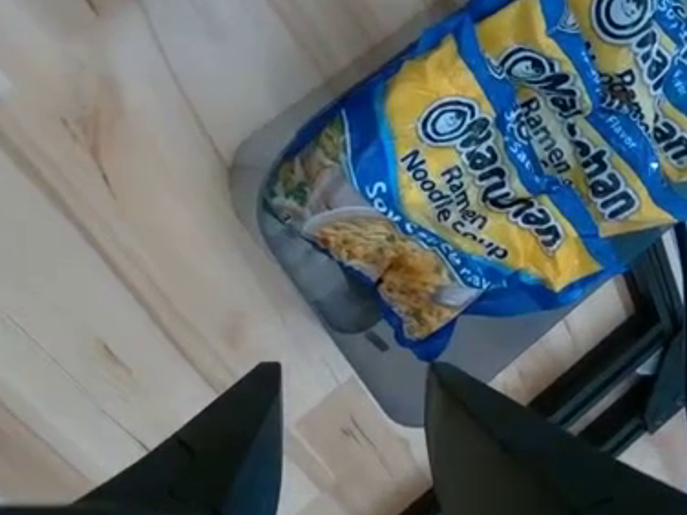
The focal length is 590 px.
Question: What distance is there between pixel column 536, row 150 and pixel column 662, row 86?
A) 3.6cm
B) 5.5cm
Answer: B

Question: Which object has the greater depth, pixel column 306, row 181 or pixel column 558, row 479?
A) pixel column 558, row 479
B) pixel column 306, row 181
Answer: B

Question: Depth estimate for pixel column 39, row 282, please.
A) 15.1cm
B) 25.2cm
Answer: B

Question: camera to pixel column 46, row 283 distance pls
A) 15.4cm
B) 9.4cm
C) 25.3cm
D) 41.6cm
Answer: C

